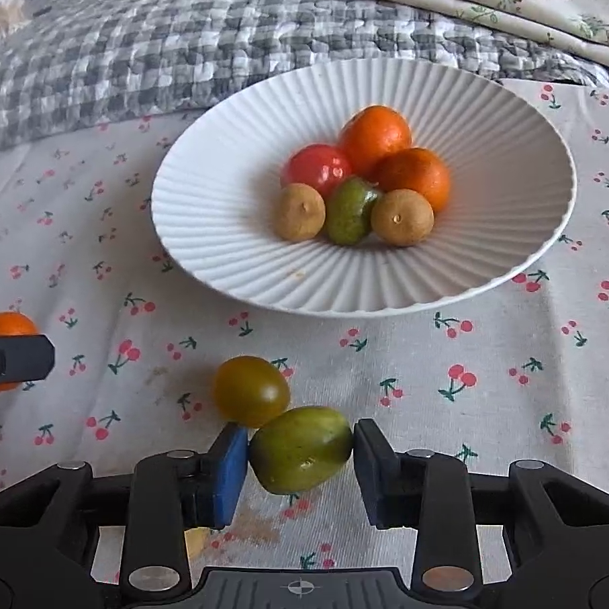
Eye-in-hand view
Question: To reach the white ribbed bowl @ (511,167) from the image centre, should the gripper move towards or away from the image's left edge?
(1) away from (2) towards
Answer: (1) away from

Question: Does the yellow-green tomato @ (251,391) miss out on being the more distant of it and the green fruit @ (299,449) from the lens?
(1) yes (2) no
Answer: (2) no

